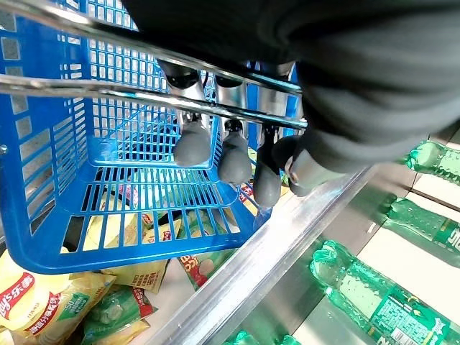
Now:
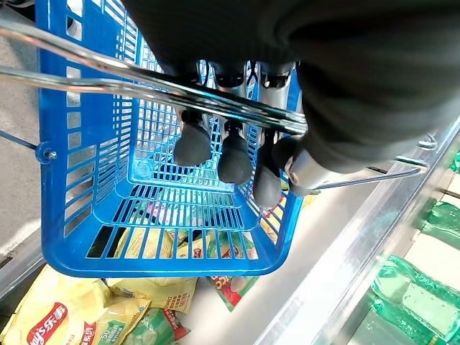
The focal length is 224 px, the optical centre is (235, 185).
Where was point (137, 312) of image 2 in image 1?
[102, 286]
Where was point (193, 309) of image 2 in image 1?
[162, 289]
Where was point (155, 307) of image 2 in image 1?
[122, 285]
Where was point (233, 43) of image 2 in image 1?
on the gripper
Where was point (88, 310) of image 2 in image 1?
[54, 282]
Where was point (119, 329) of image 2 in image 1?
[83, 301]
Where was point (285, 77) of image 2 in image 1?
on the gripper
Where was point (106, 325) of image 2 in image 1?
[71, 297]
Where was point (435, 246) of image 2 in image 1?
[393, 240]
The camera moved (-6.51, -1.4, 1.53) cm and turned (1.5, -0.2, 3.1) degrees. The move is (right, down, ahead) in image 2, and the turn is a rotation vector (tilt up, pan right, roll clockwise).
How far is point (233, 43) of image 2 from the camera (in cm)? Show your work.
Same point in image 1: it moves with the camera, so can't triangulate
Depth ≈ 6.8 cm
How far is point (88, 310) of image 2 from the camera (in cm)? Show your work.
Same point in image 1: (54, 282)
Lens distortion: small
Without the rotation = (54, 282) rotated by (-1.5, 0.2, -3.1) degrees = (59, 299)
Shift in x = 59 − 88 = -29 px
Pixels from centre = 59 − 235 = -176 px
Depth = (focal length × move right − pixels from centre × move ahead) / shift = (224 × (-6.51) − (-176) × 1.53) / (-29) = (-1458.24 − (-269.28)) / (-29) = -1188.96 / (-29) = 41.0 cm
